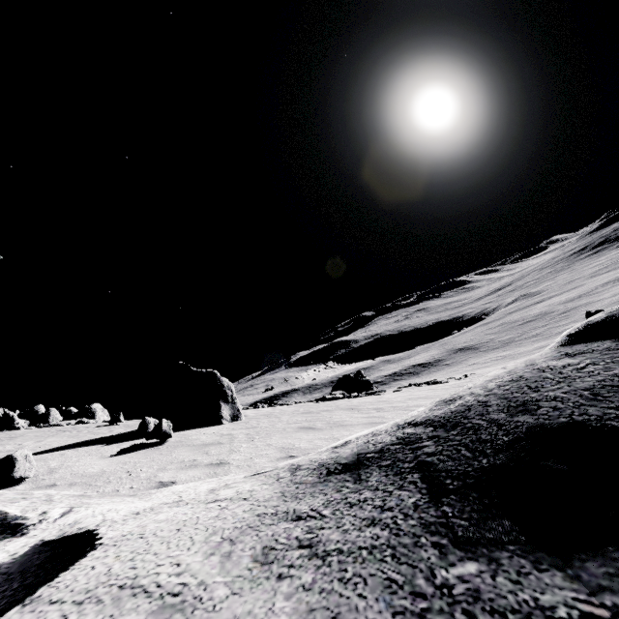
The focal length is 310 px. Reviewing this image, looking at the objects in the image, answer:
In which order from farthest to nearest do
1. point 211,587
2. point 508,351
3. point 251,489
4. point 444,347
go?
point 444,347 → point 508,351 → point 251,489 → point 211,587

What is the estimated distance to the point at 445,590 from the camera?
1.40 metres

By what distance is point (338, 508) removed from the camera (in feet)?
6.95

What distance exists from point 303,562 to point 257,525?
0.49 metres

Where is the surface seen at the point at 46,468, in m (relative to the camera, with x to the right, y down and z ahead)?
(-5.81, 3.52, 6.84)

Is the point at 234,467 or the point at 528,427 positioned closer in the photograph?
the point at 528,427

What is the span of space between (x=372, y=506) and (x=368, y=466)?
504mm

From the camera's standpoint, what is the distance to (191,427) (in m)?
11.8

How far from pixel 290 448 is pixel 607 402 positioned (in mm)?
5469

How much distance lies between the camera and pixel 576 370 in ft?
8.84

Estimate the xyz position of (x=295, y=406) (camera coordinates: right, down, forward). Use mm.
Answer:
(-774, 5364, 17078)

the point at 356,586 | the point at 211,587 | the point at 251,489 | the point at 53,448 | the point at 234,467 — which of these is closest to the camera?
the point at 356,586

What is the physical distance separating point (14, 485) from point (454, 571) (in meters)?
7.85

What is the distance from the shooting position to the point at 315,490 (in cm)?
240

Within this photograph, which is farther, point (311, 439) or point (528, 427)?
point (311, 439)

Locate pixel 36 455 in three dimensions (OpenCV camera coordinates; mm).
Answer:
(-7407, 3946, 8391)

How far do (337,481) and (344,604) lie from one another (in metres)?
1.05

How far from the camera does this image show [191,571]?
1.70 metres

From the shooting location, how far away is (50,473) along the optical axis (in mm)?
6418

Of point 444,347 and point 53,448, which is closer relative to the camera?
point 53,448

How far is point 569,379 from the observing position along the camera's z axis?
2604 millimetres

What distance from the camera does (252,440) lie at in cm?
772

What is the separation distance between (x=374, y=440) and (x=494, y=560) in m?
1.44
